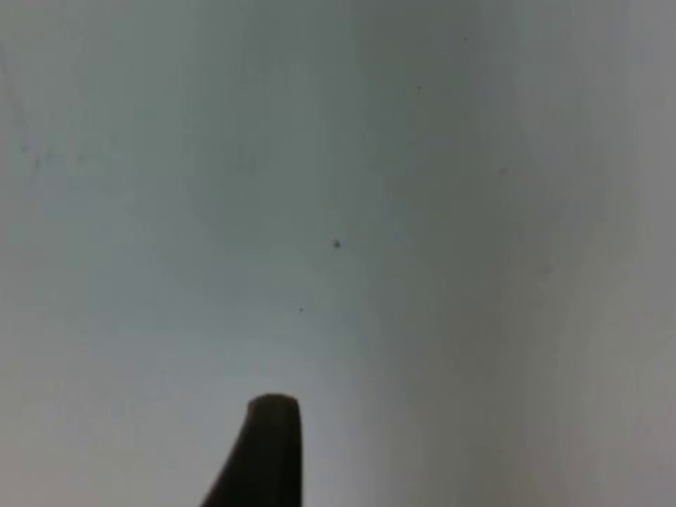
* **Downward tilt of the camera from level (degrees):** 89
